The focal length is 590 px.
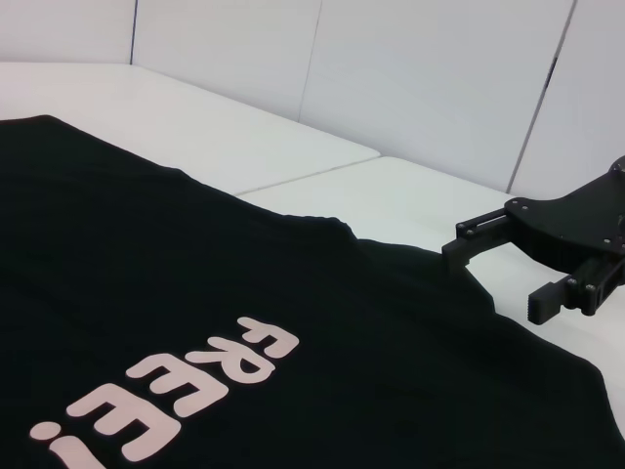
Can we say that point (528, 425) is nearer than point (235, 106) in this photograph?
Yes

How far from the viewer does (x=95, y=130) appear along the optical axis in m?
0.719

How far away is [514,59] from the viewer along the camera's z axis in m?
0.834

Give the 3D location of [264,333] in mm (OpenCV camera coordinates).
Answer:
(-27, 64, 396)

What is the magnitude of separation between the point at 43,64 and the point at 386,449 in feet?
2.911

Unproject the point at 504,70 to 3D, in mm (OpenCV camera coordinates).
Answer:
(279, -235, 843)

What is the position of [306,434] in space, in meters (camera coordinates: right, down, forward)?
(0.000, 0.104, 0.315)

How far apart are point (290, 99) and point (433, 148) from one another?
0.258m

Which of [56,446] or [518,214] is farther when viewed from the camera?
[518,214]

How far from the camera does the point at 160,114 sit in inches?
33.39

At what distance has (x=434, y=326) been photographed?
17.47 inches

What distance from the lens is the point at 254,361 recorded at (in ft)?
1.201

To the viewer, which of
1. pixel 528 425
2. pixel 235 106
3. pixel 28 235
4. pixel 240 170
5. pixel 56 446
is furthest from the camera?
pixel 235 106

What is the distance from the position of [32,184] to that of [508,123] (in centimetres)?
63.6

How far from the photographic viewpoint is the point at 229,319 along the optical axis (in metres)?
0.404

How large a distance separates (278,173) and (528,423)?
451 millimetres

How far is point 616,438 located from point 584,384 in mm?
48

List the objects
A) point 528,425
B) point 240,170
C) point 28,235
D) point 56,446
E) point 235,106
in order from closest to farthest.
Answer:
point 56,446
point 528,425
point 28,235
point 240,170
point 235,106

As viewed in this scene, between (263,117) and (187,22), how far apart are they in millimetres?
239

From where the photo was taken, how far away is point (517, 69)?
835 mm

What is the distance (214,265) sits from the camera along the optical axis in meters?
0.468

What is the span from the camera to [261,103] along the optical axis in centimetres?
103.7
